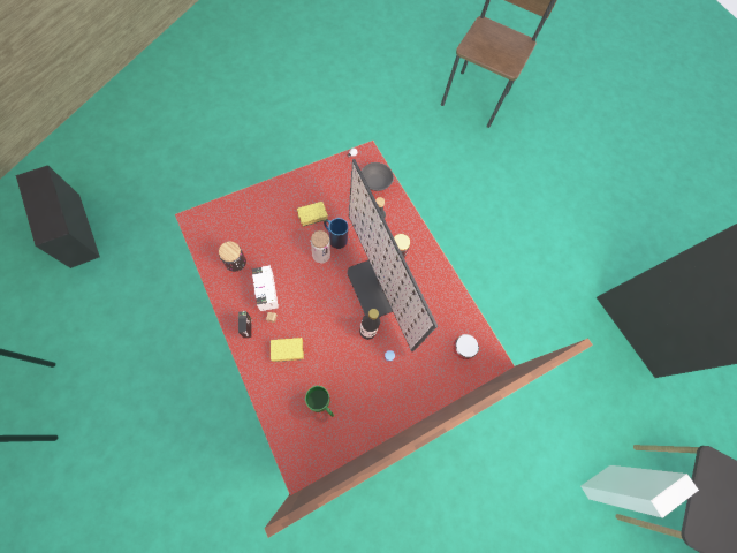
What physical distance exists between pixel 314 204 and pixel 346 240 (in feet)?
0.660

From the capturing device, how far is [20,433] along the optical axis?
203.9cm

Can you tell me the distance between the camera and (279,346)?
4.477 ft

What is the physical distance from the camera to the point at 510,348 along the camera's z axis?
2.403 meters

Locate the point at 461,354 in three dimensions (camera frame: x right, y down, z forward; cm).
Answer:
(32.2, 27.0, 140.6)

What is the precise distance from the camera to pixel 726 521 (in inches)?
67.91

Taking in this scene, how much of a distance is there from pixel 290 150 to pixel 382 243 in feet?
6.058

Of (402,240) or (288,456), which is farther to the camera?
(402,240)

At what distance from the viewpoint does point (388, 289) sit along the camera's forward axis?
1346 mm

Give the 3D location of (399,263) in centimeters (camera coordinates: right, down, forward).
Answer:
(8.6, -3.7, 113.5)

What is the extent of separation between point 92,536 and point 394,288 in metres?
1.930

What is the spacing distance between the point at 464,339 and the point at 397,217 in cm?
54.7

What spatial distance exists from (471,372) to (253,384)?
74.8 centimetres

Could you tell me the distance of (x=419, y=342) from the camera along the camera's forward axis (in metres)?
1.224

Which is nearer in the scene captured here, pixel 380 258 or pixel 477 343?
pixel 380 258

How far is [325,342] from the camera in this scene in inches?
55.82

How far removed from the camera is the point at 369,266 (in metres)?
1.525

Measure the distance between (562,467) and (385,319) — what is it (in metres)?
1.502

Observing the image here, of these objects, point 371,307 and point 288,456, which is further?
point 371,307

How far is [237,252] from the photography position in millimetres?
1402

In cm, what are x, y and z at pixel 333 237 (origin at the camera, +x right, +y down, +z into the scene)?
(-12.8, -14.1, 147.7)
